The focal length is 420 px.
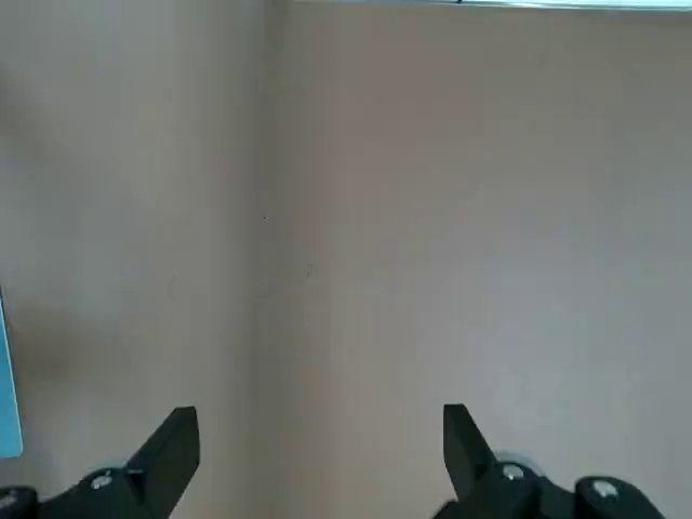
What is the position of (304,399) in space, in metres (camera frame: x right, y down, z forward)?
(-0.063, 0.202, 0.611)

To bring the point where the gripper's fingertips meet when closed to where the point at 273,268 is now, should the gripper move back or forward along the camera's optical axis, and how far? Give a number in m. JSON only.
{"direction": "forward", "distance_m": 0.444}

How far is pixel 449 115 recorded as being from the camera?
58.9 cm

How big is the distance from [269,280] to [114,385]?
274 millimetres

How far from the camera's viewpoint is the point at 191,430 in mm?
136

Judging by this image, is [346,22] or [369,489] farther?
[369,489]

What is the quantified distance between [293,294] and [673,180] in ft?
1.855

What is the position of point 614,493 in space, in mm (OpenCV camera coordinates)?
(57, 49, 88)

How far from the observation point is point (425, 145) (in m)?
0.592

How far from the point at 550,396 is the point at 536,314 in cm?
12.5

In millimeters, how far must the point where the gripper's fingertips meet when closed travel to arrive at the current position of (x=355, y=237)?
454

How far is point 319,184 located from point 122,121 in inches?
11.35

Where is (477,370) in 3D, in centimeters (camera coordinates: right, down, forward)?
(19.0, 16.0, 61.2)

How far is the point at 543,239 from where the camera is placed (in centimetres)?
60.1

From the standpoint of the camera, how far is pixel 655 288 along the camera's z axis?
605mm

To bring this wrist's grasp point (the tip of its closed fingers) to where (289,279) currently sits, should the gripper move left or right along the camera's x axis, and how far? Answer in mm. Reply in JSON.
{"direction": "left", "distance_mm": 75}

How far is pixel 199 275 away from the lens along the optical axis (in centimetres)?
59.7

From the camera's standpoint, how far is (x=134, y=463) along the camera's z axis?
0.358 ft

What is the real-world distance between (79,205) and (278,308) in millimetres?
316

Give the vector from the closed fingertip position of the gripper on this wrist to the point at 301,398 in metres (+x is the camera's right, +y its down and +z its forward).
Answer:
(-0.059, 0.146, 0.455)

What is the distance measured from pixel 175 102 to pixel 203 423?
1.512ft

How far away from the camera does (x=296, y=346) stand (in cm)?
60.6

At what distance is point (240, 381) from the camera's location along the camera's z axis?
607 millimetres
